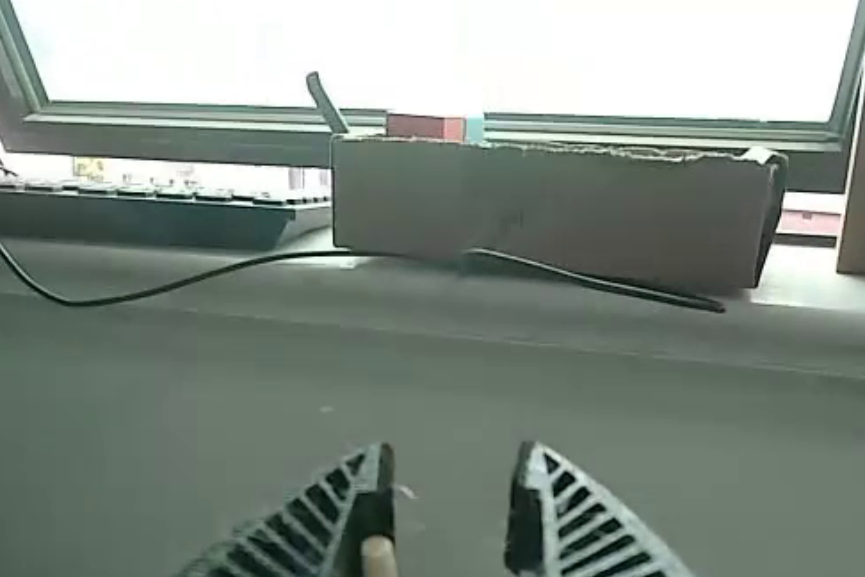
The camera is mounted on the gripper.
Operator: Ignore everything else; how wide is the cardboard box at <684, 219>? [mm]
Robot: 47mm
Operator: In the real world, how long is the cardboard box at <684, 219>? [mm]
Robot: 182mm
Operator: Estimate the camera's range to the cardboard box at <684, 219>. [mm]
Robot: 307mm
